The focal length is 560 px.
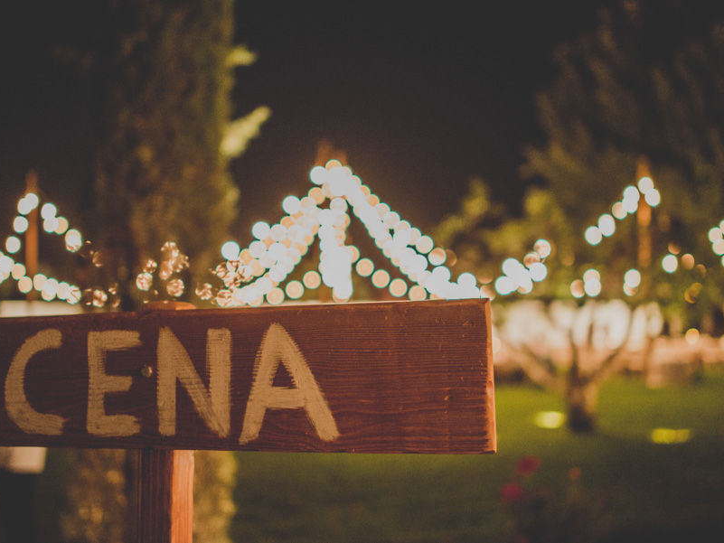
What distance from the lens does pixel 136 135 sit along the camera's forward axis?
3.64m

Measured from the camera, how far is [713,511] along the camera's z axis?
514cm

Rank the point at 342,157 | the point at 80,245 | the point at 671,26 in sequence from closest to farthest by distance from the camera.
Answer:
1. the point at 80,245
2. the point at 342,157
3. the point at 671,26

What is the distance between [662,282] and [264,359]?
852 centimetres

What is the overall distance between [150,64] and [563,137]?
1561cm

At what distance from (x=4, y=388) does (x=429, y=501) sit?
16.7 feet

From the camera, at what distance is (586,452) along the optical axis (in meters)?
7.51

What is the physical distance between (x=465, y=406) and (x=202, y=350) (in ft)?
1.96

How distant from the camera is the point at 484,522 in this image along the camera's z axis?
5101mm

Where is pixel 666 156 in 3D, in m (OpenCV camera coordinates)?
(8.02, -3.02, 14.68)

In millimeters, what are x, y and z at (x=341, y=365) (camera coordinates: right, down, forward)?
(-44, 200, 1186)

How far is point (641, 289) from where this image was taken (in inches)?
327

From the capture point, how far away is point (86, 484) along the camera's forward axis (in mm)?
3401

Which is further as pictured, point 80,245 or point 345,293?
point 345,293

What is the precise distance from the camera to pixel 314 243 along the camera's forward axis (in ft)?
16.7

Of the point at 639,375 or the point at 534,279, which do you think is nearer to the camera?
the point at 534,279

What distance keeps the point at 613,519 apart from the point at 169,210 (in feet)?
15.0

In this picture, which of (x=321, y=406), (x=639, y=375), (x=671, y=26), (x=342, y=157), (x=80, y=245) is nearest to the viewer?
(x=321, y=406)

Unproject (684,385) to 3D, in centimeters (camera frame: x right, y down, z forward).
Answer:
(829, 293, 1433)

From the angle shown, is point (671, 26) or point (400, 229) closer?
point (400, 229)

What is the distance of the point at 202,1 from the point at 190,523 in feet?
11.8

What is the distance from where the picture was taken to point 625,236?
8.48 m

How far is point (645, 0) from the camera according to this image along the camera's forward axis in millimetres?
14058
